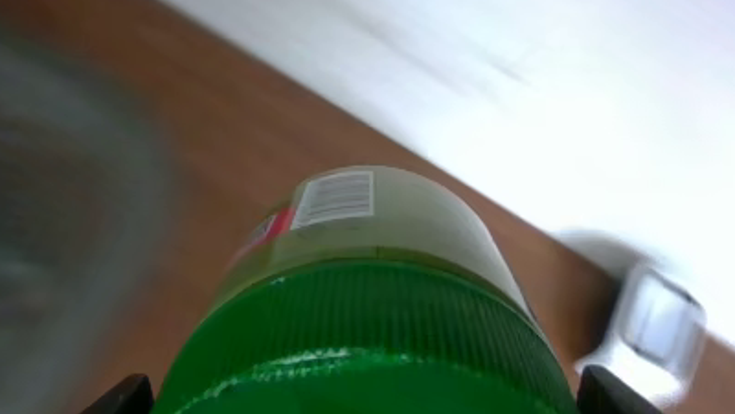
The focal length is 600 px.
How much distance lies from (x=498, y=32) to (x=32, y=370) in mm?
451

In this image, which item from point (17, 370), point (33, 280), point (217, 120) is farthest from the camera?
point (217, 120)

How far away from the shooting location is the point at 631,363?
609mm

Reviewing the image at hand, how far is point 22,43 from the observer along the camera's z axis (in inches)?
21.98

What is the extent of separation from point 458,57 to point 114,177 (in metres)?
0.333

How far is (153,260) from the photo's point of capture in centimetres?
53.0

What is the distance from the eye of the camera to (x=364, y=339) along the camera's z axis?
0.241 ft

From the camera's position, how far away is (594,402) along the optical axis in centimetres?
9.3

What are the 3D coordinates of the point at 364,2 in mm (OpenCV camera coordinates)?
(-2, -185, 535)

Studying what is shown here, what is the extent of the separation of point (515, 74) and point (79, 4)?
0.436 metres

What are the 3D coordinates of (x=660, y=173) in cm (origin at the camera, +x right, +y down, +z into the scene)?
(28.1, -3.2, 56.7)

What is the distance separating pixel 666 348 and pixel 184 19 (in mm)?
616

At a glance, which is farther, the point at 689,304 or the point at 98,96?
the point at 689,304

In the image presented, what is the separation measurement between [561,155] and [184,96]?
38.5 cm

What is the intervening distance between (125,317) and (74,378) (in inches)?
2.34

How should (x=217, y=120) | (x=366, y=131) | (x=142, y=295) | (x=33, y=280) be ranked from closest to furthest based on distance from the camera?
(x=33, y=280) → (x=142, y=295) → (x=217, y=120) → (x=366, y=131)

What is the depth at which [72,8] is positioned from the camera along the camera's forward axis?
59.2cm

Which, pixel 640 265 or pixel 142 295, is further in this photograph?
pixel 640 265

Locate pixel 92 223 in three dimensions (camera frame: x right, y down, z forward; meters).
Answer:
(-0.240, 0.014, 0.522)

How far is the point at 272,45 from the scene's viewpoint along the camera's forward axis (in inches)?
24.69

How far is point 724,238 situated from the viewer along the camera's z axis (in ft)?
1.982

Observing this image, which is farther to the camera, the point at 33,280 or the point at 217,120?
the point at 217,120

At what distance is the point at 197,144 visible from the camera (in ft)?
1.929
